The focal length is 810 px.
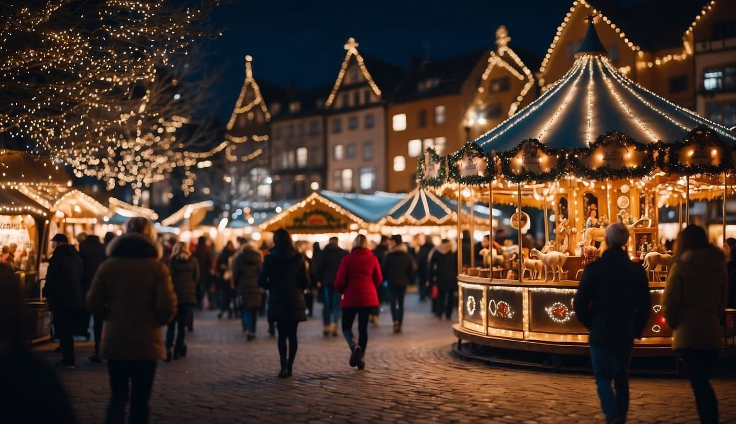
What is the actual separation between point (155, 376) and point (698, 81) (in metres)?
33.7

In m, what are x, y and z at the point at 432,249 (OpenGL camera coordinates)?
(1.59, -0.94, -19.92)

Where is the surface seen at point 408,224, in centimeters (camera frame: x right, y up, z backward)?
(136, -42, -2731)

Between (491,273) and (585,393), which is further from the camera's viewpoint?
(491,273)

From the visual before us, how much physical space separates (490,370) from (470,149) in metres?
3.35

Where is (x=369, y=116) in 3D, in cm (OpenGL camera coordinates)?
(9, 640, -5412)

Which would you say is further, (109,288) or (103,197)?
(103,197)

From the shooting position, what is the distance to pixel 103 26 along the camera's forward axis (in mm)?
12047

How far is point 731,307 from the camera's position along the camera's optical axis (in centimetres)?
1134

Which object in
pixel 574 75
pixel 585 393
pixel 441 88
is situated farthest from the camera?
pixel 441 88

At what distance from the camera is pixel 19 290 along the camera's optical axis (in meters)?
4.28

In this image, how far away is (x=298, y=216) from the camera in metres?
29.4

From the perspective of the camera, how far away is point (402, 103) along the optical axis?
52156mm

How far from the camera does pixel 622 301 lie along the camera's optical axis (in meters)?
6.76

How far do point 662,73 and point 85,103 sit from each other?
106 ft

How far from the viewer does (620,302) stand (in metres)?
6.75

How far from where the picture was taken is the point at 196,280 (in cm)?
1241

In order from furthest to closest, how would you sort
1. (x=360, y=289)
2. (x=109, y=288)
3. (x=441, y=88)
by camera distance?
(x=441, y=88) > (x=360, y=289) > (x=109, y=288)

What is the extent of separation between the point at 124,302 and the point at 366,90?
161ft

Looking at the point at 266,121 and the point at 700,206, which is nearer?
the point at 700,206

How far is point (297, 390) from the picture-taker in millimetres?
9141

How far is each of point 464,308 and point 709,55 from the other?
2943cm

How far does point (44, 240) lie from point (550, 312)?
28.8 ft
